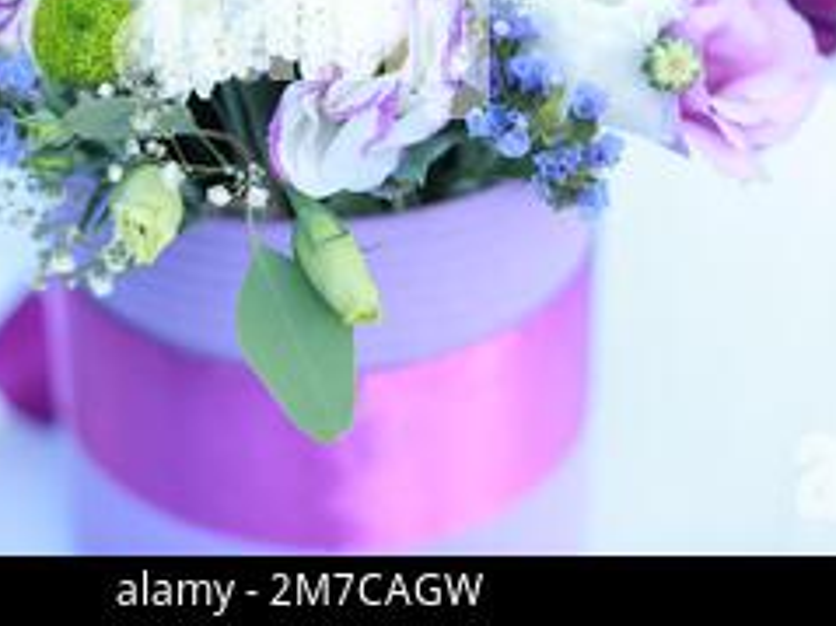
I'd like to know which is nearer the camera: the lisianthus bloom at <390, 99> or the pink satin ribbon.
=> the lisianthus bloom
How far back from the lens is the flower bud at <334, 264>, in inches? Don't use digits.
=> thirty inches
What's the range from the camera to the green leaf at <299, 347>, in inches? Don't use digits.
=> thirty-one inches
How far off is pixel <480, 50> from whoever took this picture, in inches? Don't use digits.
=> thirty inches
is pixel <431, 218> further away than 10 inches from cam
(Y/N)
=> Y
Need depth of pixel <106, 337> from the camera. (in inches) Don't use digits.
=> thirty-five inches
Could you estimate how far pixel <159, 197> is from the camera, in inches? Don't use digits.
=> thirty inches
